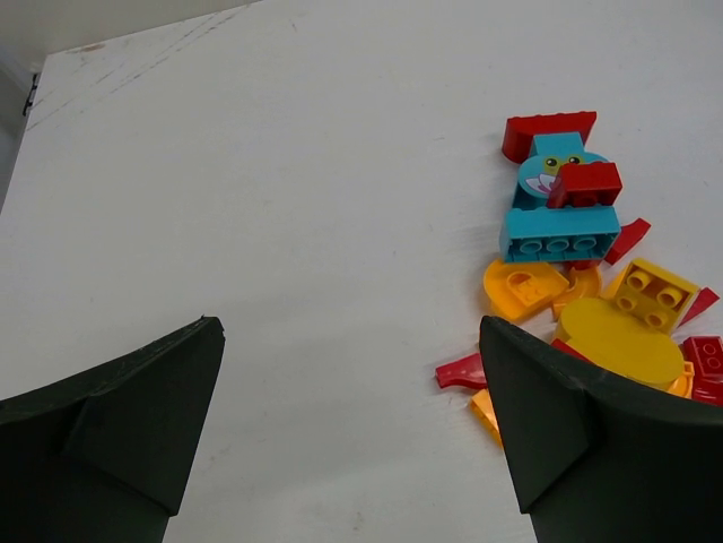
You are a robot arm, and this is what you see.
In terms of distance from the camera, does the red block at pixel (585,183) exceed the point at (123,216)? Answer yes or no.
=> No
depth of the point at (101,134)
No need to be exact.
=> Roughly 0.43 meters
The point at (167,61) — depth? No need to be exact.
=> Roughly 0.47 meters
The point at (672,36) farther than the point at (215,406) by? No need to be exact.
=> Roughly 0.10 meters
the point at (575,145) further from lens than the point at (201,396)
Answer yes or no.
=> Yes
